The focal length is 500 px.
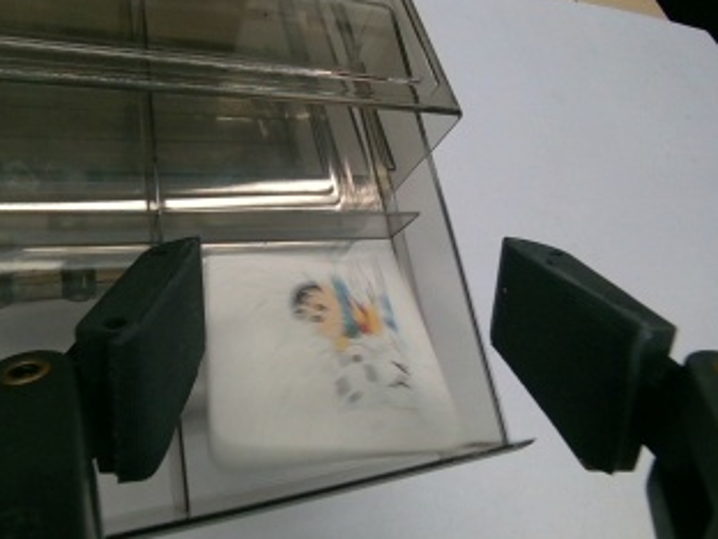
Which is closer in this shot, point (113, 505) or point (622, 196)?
point (113, 505)

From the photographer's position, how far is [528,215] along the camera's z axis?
0.978 feet

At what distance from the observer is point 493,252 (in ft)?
0.897

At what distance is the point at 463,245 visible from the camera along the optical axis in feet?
0.876

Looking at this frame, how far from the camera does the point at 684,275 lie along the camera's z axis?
336mm

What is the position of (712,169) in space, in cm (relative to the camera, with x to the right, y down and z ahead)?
(27.6, -7.9, 41.3)

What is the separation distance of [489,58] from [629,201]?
0.135 meters

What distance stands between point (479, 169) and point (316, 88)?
0.619 feet

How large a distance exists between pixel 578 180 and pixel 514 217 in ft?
0.239

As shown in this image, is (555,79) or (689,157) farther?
(689,157)

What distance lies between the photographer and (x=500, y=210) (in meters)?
0.289

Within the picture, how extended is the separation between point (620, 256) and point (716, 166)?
0.575ft

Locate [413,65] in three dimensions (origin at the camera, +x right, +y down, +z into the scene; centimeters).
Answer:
(1.6, -6.0, 14.7)

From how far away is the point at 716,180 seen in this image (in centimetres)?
40.7

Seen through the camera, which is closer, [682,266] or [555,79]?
[682,266]

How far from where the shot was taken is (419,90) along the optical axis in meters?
0.142

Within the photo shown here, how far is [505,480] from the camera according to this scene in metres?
0.219
